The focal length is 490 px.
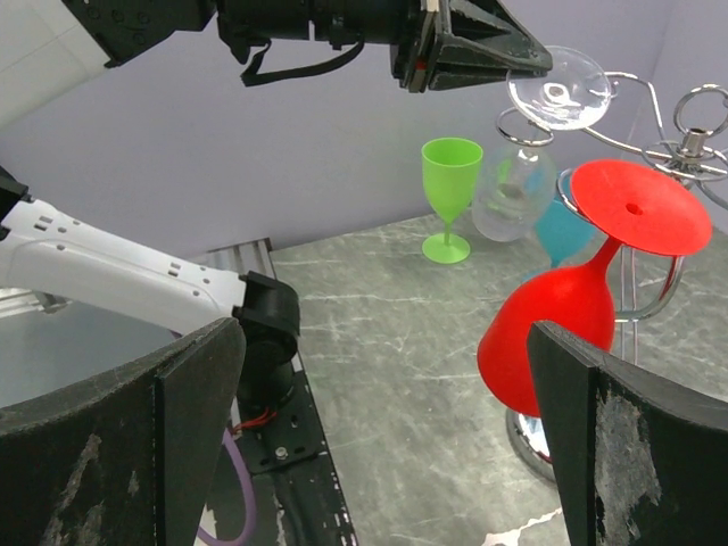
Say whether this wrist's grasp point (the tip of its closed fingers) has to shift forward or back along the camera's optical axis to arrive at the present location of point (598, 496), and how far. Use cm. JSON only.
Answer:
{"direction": "back", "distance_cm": 5.6}

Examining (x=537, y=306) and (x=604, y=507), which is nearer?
(x=604, y=507)

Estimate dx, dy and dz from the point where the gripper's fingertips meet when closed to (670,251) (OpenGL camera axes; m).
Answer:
(0.139, 0.028, -0.073)

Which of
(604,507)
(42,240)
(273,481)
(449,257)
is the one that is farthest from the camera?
(449,257)

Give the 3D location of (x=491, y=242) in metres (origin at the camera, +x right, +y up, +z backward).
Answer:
(0.203, 0.048, -0.770)

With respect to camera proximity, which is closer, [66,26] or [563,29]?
[66,26]

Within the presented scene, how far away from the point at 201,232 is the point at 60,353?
240mm

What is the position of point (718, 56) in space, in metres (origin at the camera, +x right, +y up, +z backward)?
(0.549, 0.337, -0.715)

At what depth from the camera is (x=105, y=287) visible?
1.405 feet

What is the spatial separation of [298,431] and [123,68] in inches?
18.20

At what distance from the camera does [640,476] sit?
0.249 feet

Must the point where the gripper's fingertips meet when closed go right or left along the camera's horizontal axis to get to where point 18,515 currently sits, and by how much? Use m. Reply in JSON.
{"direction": "left", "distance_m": 0.051}

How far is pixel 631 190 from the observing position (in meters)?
0.256

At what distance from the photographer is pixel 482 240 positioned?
774 mm

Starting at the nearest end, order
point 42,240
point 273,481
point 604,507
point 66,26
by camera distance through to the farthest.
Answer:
point 604,507 → point 66,26 → point 42,240 → point 273,481

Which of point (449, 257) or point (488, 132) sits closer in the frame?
point (449, 257)

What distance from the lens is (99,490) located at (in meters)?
0.083

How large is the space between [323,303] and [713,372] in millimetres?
499

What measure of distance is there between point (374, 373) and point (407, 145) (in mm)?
375

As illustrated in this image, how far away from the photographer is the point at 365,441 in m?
0.525

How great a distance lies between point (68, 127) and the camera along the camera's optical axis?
0.617m

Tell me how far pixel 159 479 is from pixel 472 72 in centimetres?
29.9

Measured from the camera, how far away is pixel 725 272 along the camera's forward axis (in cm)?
68.8

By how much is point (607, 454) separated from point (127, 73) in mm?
661

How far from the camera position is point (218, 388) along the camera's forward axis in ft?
0.439

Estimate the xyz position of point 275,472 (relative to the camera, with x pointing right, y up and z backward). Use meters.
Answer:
(-0.087, -0.200, -0.502)

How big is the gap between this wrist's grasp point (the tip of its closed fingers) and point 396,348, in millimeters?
478
